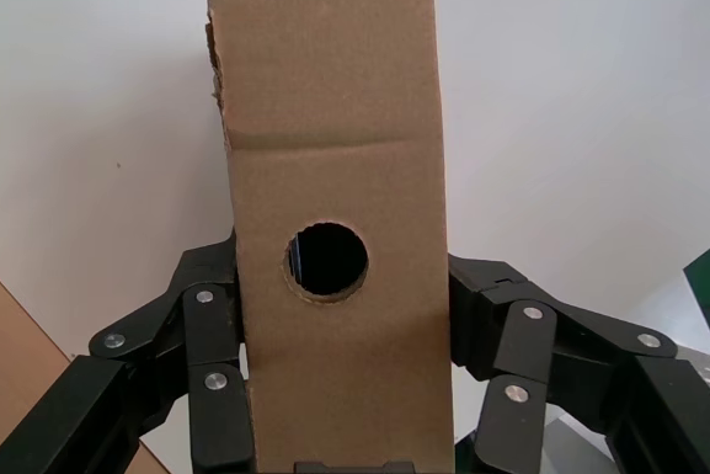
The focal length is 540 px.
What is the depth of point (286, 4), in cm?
12.1
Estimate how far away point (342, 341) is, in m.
0.14
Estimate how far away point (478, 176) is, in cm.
33.4
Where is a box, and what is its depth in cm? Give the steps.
Location: (321, 30)
Opposite edges: (233, 203), (443, 190)
Size in pixels = √((443 - 233)² + (203 - 190)²) = 210 px
True size ≈ 5.1 cm
Depth = focal length · true size / size in pixels = 540 · 5.1 / 210 = 13.1 cm
